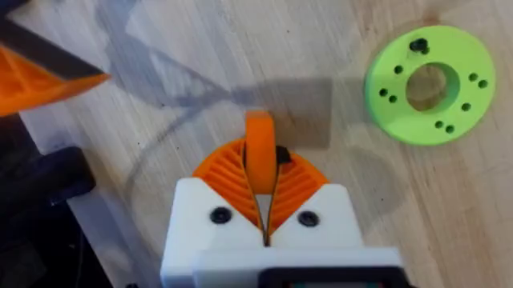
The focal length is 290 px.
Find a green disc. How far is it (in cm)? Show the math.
Pixel: (441, 46)
Edge pixels: (389, 43), (472, 126)
Apparent size = sqrt((472 - 389)**2 + (126 - 43)**2) = 117 px
True size ~ 8.7 cm
Distance from the camera = focal length * true size / apparent size = 290 * 8.7 / 117 = 21.6 cm
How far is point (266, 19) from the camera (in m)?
0.23
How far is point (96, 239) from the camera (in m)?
0.30
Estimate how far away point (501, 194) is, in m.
0.25
